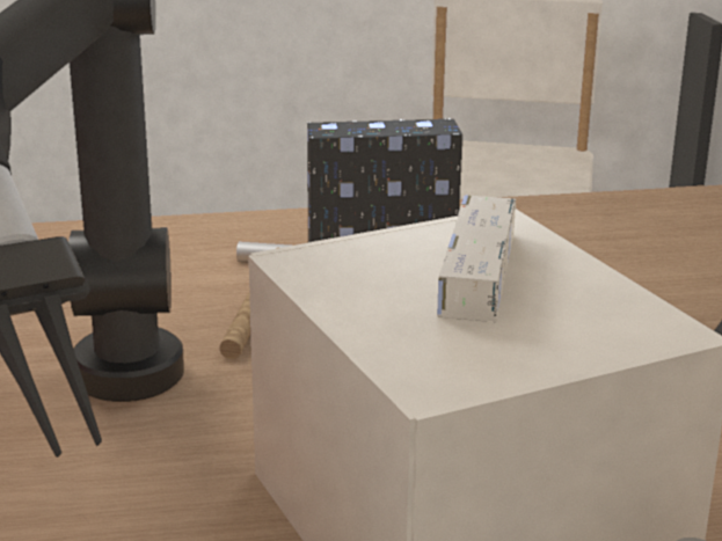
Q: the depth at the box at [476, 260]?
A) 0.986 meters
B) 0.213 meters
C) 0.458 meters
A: A
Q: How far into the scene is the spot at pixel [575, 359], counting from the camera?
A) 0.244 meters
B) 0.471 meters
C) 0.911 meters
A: C
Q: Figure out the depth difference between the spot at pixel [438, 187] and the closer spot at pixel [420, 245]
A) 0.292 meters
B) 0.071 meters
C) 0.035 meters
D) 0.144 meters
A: A
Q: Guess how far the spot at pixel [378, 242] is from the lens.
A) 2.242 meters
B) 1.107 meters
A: B
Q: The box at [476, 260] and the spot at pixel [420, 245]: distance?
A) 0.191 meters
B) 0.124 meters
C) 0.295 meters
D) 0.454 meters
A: B
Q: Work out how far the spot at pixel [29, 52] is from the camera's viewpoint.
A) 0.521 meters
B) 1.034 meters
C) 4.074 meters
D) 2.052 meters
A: B
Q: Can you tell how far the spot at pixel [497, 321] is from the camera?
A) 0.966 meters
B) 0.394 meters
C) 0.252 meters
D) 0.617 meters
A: A
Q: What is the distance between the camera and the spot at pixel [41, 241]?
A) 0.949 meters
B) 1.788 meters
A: A
